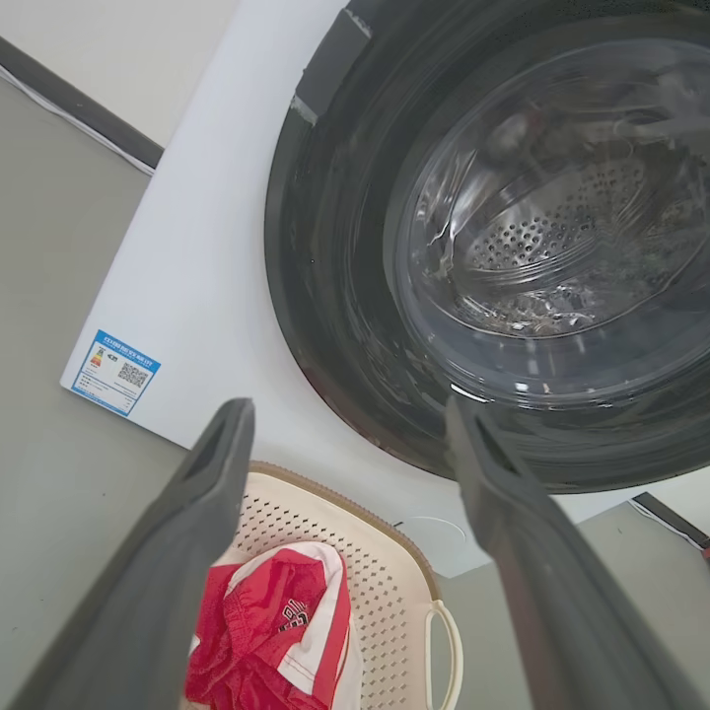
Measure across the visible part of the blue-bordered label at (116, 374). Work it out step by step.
Actual size ≈ 6.7 cm
Opposite edges: (85, 359), (144, 388)
Apparent size = √((144 - 85)² + (388 - 359)²) = 66 px
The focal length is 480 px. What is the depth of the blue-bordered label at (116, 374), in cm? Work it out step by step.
Depth = focal length · actual size / apparent size = 480 · 6.7 / 66 = 48.7 cm
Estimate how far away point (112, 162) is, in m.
0.870
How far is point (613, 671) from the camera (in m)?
0.054
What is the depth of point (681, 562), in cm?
126.8
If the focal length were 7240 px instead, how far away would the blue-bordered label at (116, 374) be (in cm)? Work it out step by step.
Depth = focal length · actual size / apparent size = 7240 · 6.7 / 66 = 735.0 cm
